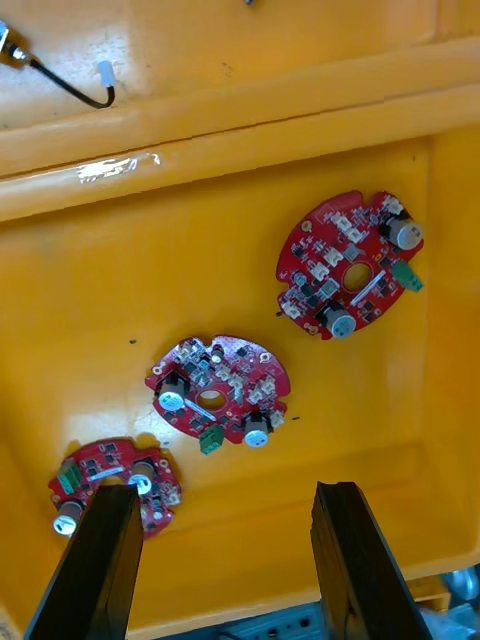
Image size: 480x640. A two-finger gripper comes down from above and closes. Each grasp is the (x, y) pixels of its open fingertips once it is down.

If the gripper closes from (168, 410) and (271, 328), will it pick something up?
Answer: Yes

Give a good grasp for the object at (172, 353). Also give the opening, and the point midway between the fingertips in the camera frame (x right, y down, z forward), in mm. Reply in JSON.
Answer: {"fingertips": [[187, 438], [293, 366]], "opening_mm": 90, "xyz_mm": [6, 63, 268]}

